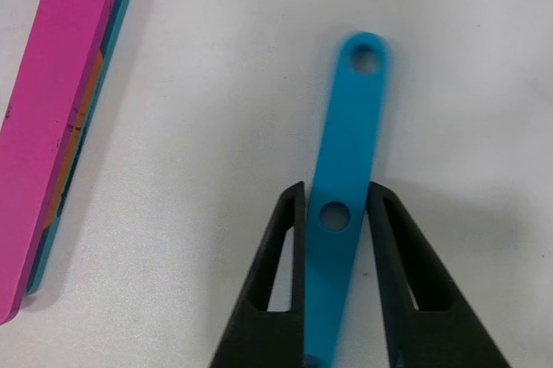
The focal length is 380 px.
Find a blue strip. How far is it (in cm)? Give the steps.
Pixel: (349, 145)
Endpoints: (310, 199), (364, 209)
Apparent span = sqrt((364 - 310)**2 + (209 - 199)**2) = 55 px
Actual span ~ 1.8 cm
Distance from the camera = focal length * actual span / apparent span = 380 * 1.8 / 55 = 12.4 cm
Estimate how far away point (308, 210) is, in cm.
12.2
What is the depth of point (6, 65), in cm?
13.0
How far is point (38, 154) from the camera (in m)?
0.11
